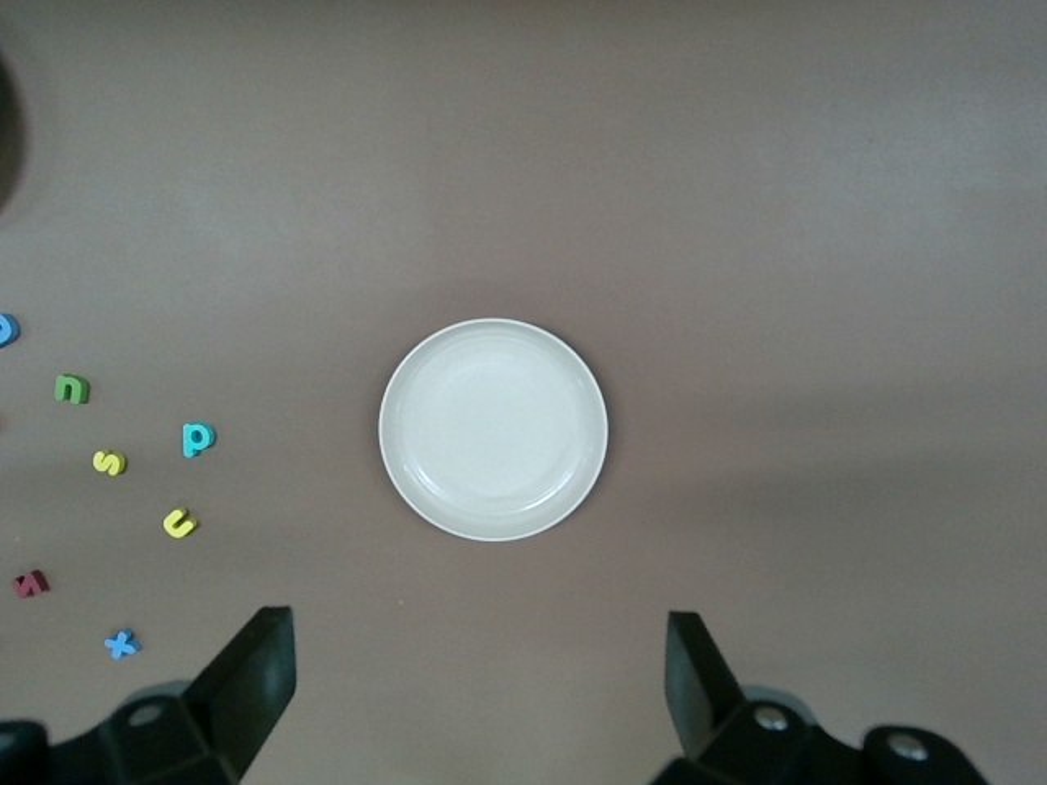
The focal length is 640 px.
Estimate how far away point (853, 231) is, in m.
0.539
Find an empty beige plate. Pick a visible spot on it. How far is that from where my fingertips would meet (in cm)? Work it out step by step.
Where the fingertips would meet: pixel (486, 625), depth ≈ 16.4 cm
Empty beige plate: pixel (493, 427), depth ≈ 56.9 cm
Ahead = object depth - fingertip depth = 56.9 - 16.4 = 40.5 cm
Right of the fingertips ≈ -2.0 cm
Down from the fingertips ≈ -3.0 cm
Straight-line distance = √(ahead² + right² + down²) = √(40.5² + (-2.0)² + (-3.0)²) = 40.7 cm
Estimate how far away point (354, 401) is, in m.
0.572
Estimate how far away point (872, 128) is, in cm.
52.5
